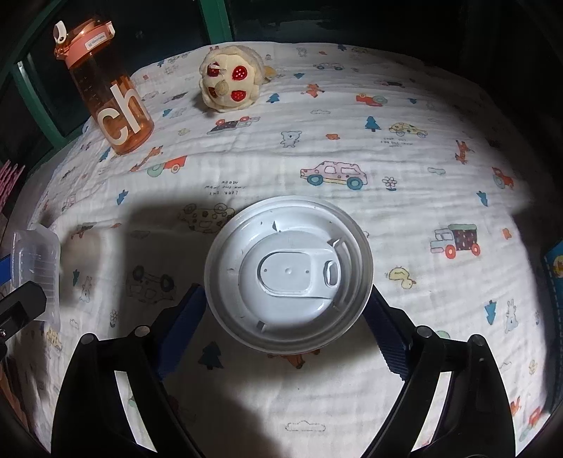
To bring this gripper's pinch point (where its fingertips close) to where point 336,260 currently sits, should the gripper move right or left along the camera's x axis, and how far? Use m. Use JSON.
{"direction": "right", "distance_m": 0.028}

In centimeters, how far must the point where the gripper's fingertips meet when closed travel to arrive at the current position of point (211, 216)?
8.0

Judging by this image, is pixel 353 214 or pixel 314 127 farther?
pixel 314 127

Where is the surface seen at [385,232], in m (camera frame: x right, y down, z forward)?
(0.071, 0.004, 0.140)

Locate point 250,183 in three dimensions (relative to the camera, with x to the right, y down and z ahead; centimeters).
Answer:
(-2.7, -3.7, 17.5)

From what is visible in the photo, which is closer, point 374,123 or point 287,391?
point 287,391

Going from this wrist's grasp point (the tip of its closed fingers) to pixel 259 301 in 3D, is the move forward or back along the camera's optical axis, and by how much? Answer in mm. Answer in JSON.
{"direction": "back", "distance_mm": 19}

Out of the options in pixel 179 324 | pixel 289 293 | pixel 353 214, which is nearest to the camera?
pixel 179 324

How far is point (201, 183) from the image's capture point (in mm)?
180

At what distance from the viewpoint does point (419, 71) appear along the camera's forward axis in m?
0.290

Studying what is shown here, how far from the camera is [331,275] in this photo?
0.113m

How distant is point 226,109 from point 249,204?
0.156 m

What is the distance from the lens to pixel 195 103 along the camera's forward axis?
276 mm

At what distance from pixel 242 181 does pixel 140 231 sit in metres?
0.102

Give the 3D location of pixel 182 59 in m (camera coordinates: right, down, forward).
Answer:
(-0.199, -0.330, 0.297)

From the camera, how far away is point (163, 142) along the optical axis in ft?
0.753

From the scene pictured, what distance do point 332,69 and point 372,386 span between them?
1.391 feet

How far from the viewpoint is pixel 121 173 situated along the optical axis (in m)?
0.211

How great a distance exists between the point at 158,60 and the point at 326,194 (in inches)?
18.14

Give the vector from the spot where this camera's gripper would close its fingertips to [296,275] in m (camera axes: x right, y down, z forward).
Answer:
(0.006, -0.011, -0.014)

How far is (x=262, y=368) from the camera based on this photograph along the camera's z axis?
10.6cm

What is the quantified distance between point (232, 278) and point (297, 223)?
0.049m

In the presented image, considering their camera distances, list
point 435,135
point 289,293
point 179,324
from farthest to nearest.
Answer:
point 435,135 > point 289,293 > point 179,324

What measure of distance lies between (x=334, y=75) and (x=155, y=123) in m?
0.293

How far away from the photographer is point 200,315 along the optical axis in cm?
10.2

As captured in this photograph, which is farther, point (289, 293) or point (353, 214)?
point (353, 214)

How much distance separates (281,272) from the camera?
0.382ft
